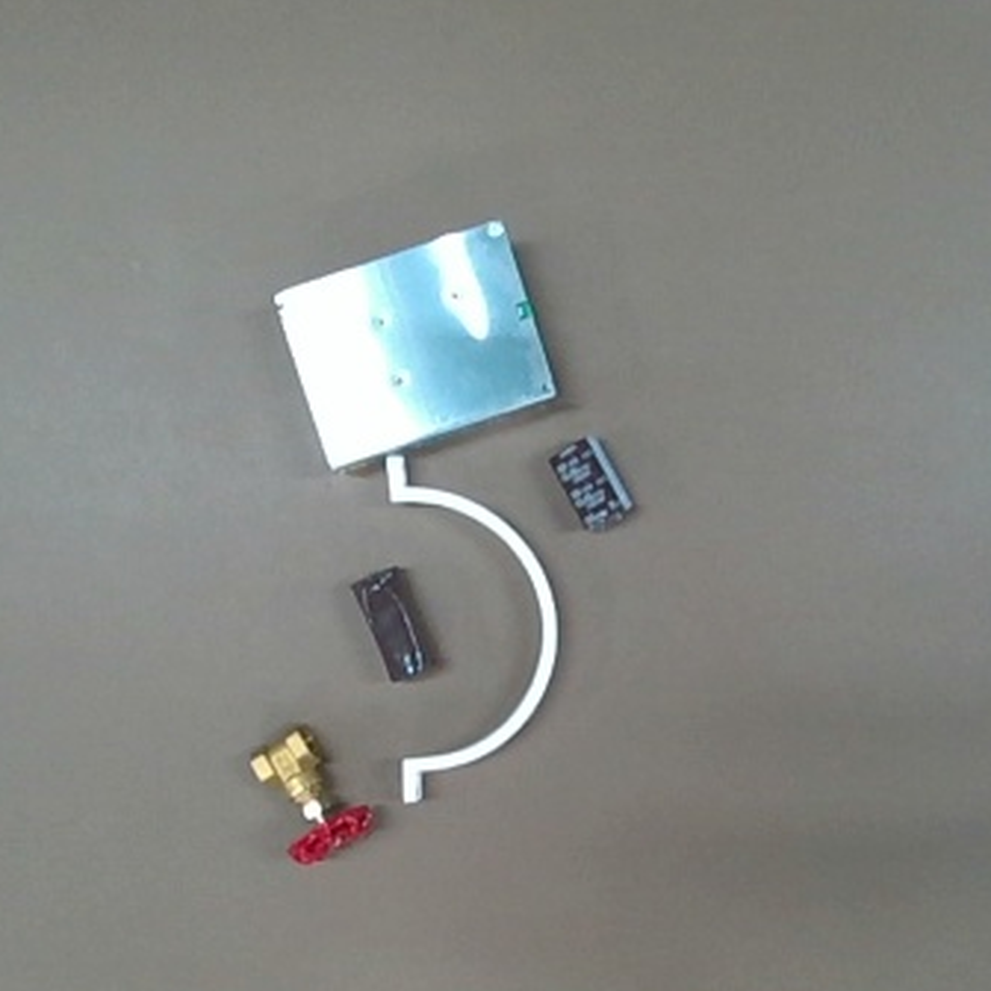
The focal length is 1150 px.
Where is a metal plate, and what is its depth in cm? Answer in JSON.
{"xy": [417, 349], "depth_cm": 61.9}
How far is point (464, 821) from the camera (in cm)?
68.4
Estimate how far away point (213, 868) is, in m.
0.688
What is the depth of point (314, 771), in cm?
66.6
